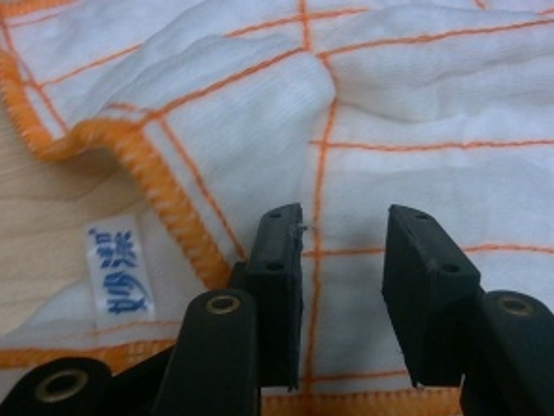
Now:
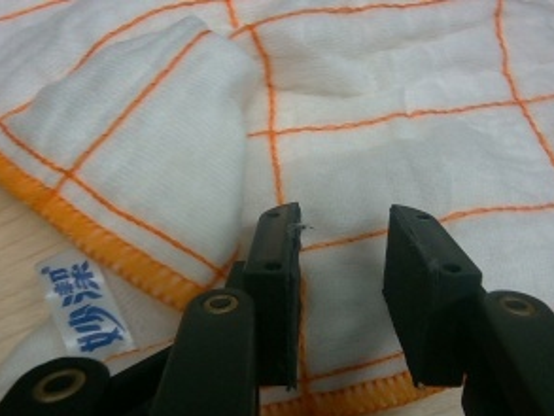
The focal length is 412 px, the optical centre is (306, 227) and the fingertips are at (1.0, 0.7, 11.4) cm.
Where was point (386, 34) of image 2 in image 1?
[463, 64]
